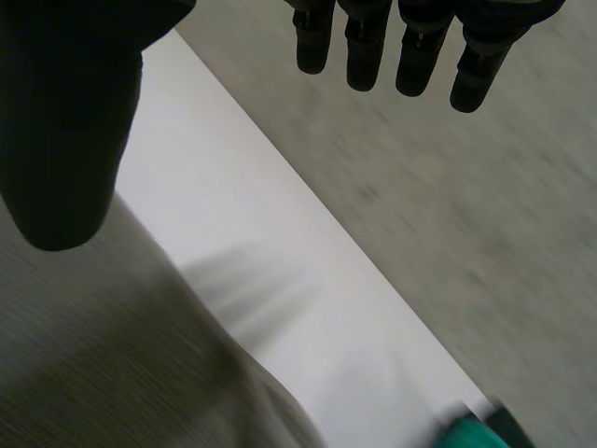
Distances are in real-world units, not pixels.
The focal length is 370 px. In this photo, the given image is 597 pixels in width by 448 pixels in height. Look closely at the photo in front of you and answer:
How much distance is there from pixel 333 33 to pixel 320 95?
0.322 feet

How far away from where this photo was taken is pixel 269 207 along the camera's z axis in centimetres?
48.9

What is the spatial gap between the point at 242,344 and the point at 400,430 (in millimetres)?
187

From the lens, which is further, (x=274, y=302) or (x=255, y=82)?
(x=255, y=82)

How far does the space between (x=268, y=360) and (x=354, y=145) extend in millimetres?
400

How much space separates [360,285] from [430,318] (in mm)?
157

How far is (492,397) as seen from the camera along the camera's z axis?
56.4 cm

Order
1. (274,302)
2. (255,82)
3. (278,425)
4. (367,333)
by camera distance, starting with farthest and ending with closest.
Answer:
(255,82)
(367,333)
(274,302)
(278,425)

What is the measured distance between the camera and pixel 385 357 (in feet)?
1.410

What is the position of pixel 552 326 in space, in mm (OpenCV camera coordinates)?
(363, 148, 513)

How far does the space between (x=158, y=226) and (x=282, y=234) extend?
0.576 ft

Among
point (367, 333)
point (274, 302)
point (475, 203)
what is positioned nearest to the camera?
point (274, 302)

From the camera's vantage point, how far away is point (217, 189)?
42.9cm

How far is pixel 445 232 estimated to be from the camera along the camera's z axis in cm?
55.8

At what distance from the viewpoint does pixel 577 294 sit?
19.47 inches

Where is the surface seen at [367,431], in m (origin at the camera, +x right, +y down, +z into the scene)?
(0.064, 0.186, 0.322)

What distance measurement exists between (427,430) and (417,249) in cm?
26.9

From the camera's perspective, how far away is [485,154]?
518 mm

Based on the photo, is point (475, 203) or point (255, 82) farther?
point (255, 82)

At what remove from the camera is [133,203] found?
1.052ft

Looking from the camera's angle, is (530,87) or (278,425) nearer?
(278,425)

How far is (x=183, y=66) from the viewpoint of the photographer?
61.8 cm

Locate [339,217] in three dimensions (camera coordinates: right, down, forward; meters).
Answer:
(0.075, -0.007, 0.628)
